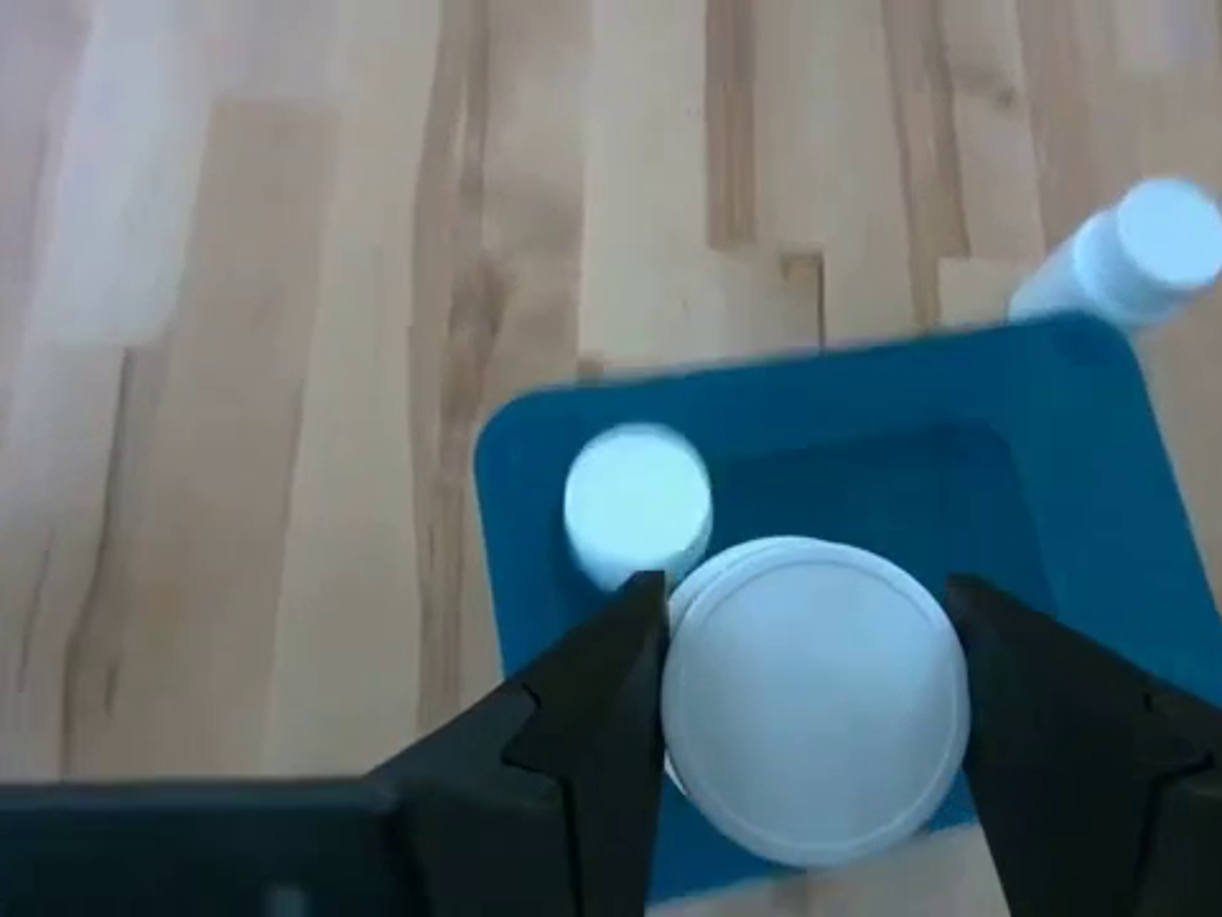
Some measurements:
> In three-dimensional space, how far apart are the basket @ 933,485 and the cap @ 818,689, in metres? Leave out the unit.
0.208
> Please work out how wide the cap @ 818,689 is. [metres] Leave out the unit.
0.034
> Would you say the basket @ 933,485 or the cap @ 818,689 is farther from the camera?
basket
